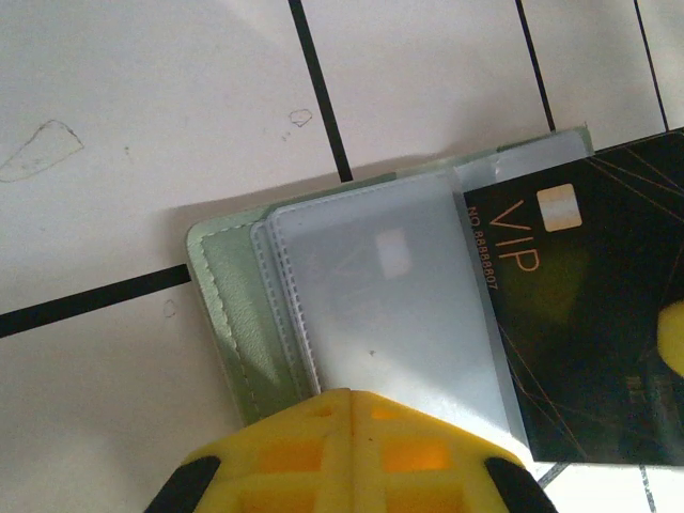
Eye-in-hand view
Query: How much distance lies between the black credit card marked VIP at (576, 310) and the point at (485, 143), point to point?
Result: 6.7 cm
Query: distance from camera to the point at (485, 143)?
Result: 14.2 cm
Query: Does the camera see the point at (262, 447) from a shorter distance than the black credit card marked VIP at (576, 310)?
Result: yes
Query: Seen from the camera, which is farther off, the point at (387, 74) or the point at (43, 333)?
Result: the point at (387, 74)
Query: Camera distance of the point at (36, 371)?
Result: 7.5 cm
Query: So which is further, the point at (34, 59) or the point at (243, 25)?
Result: the point at (243, 25)
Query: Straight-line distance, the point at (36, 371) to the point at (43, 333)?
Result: 0.7 cm
